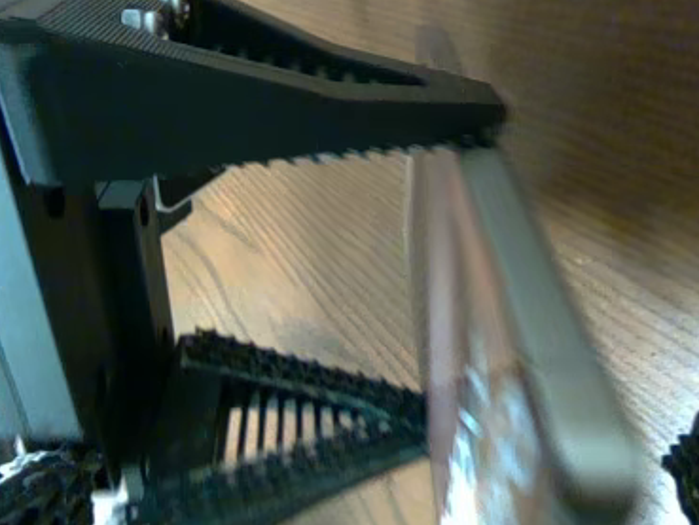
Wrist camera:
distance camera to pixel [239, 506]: 13.4 centimetres
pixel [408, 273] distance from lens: 26.9 centimetres
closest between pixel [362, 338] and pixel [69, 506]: pixel [69, 506]
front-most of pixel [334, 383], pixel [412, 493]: pixel [334, 383]
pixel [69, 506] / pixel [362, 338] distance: 21.7 centimetres
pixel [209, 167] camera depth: 8.9 centimetres
